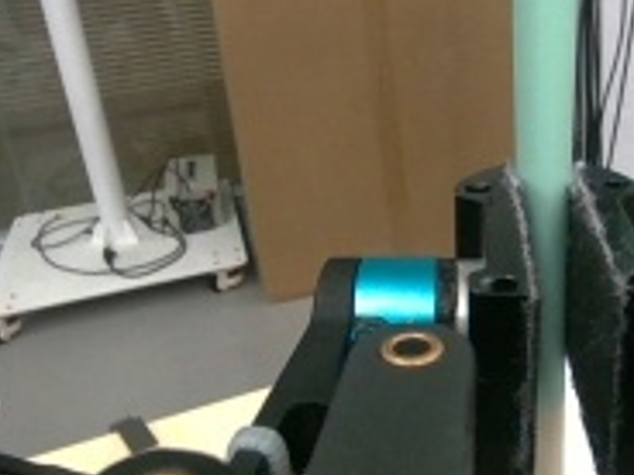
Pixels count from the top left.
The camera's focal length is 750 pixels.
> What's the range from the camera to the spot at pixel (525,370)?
It's about 0.079m away.
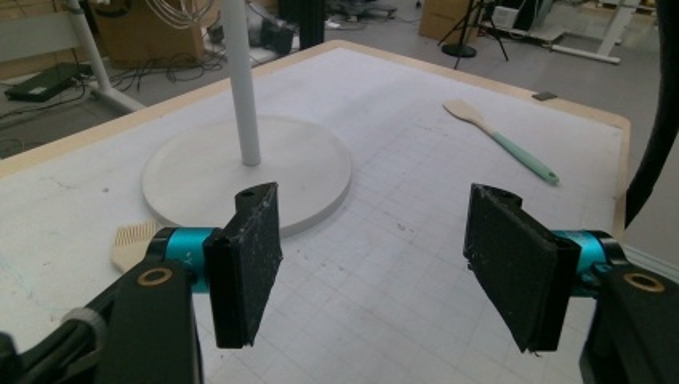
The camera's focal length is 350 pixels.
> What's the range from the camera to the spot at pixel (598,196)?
It's about 0.368m away.
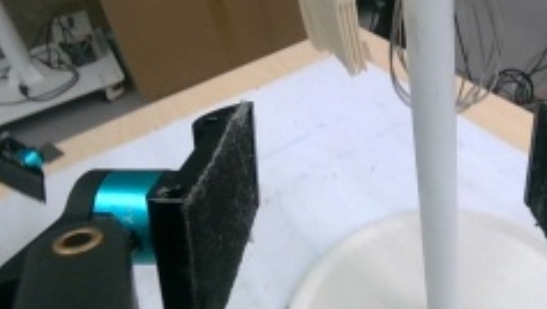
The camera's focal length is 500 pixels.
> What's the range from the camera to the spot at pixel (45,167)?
It's about 0.621m away.
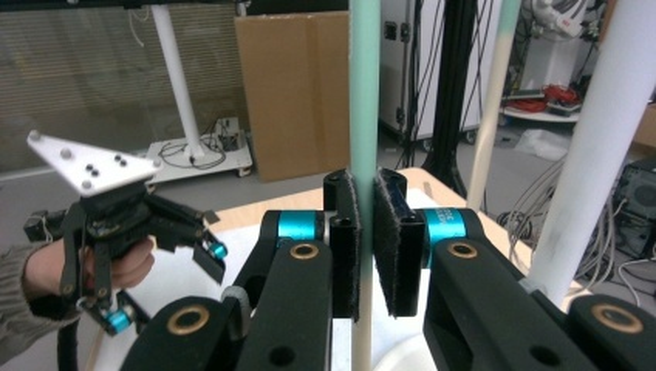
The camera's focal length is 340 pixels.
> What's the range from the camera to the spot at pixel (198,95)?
It's about 2.294m away.
